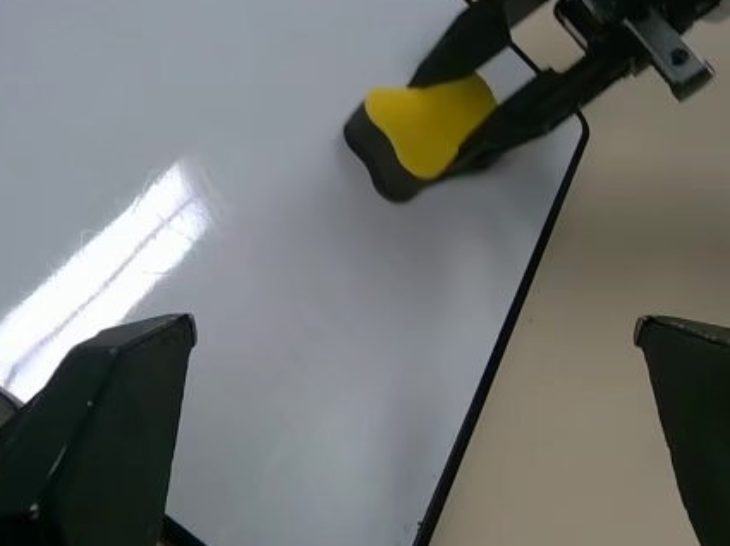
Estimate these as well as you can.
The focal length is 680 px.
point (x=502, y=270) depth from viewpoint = 10.4 inches
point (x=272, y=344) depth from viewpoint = 7.7 inches
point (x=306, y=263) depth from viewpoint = 8.4 inches
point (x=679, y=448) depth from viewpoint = 3.6 inches
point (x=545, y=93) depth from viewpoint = 9.1 inches
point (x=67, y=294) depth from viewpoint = 6.6 inches
